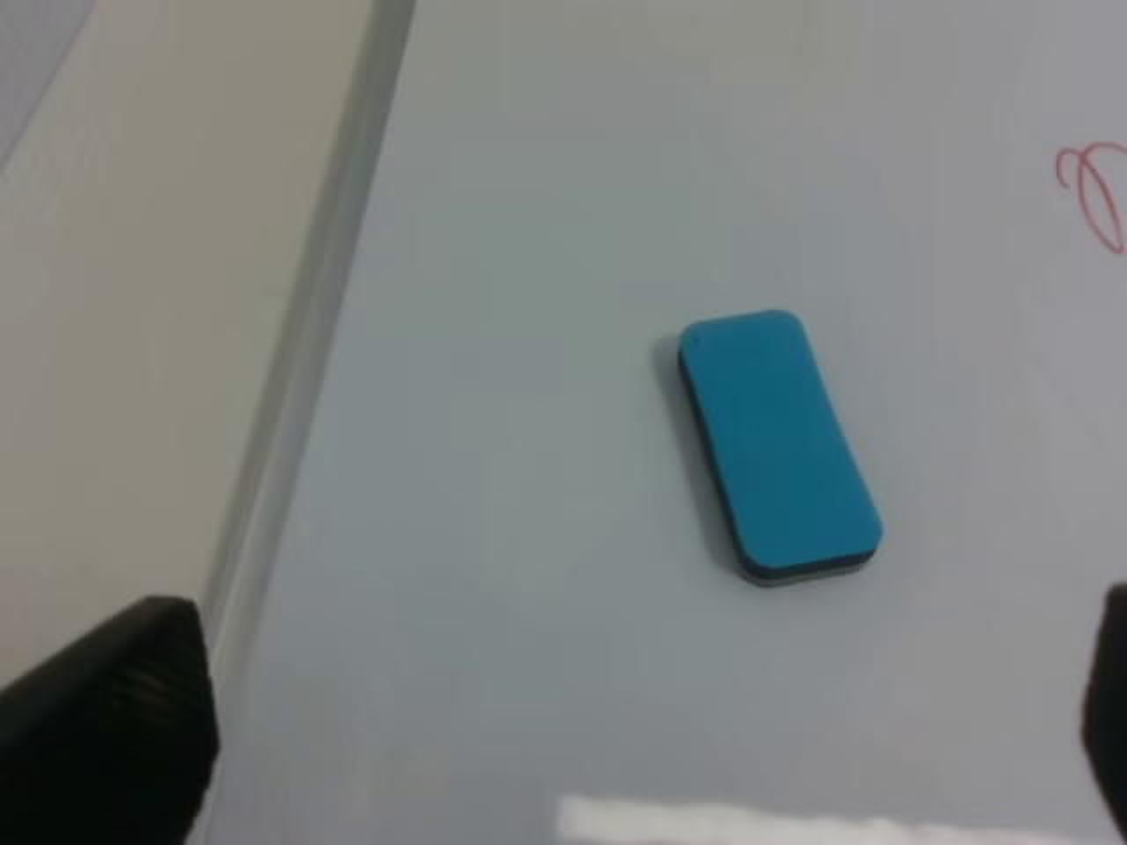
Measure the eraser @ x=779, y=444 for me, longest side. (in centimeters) approximately 10.8 centimeters
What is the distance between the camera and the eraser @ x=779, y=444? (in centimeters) approximately 39.6 centimeters
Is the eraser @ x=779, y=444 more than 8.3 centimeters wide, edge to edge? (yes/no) no
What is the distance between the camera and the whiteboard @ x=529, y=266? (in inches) approximately 18.1 inches
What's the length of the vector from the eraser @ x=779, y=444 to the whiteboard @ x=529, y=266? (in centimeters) approximately 13.7 centimeters
